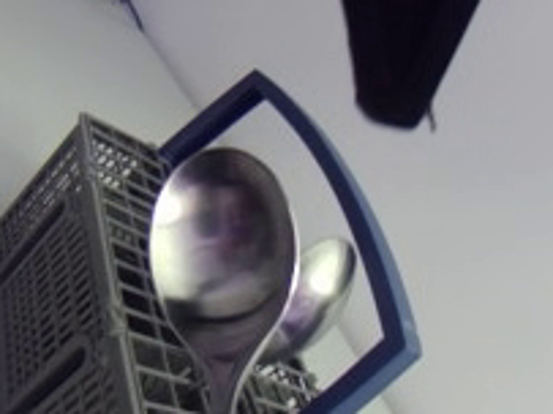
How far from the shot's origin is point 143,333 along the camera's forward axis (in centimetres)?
27.1

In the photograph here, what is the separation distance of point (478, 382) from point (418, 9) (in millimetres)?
708

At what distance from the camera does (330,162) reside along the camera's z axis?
1.008 ft

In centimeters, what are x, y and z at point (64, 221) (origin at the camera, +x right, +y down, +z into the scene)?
(-11.6, 0.7, 32.6)

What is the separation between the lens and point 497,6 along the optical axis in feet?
2.551

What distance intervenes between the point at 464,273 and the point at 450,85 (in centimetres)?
24.8

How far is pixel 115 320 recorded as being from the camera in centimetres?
25.3

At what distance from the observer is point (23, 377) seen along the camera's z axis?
293 mm

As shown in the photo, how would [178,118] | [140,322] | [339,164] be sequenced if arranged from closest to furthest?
[140,322] → [339,164] → [178,118]

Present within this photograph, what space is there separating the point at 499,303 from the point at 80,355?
597mm

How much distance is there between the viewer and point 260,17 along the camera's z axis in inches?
36.96

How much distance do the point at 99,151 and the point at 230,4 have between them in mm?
681

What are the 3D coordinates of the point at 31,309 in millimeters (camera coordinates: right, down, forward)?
(-133, 54, 314)

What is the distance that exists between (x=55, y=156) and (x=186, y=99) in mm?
604

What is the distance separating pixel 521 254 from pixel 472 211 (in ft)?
0.275

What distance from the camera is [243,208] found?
10.9 cm

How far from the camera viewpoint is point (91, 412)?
246 millimetres

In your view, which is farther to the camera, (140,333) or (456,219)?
(456,219)

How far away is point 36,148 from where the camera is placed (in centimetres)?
52.6

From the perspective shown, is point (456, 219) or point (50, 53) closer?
point (50, 53)

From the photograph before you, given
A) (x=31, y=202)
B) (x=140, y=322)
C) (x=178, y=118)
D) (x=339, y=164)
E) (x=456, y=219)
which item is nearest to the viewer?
(x=140, y=322)

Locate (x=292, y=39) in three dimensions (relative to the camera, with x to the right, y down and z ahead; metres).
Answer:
(0.027, -0.252, 0.909)
